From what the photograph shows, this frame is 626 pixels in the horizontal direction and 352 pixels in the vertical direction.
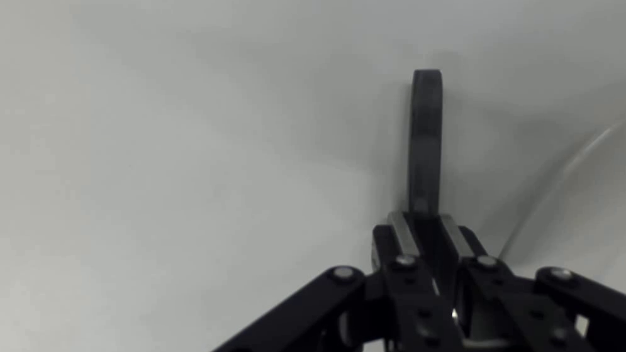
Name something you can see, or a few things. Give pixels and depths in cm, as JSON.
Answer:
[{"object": "slim dark knife", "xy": [426, 133], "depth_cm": 15.4}]

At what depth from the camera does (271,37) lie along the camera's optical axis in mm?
160

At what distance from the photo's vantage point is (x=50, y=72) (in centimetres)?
16.9

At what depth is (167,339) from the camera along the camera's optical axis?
0.613 ft

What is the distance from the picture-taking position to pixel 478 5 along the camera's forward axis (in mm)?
152

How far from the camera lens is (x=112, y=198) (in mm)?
177

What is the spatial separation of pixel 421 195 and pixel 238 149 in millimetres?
72

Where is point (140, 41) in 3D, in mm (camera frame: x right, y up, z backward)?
(-63, 50, -164)

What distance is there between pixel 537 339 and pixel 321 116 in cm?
10.6

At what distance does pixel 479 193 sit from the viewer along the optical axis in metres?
0.16

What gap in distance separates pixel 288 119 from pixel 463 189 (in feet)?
0.24

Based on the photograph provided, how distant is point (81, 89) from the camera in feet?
0.56

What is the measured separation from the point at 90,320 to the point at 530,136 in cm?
19.5

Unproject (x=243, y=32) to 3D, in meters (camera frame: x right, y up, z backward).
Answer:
(-0.025, 0.052, -0.161)

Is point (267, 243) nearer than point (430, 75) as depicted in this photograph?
No

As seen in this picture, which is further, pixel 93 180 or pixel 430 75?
pixel 93 180

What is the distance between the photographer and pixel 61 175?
6.95 inches
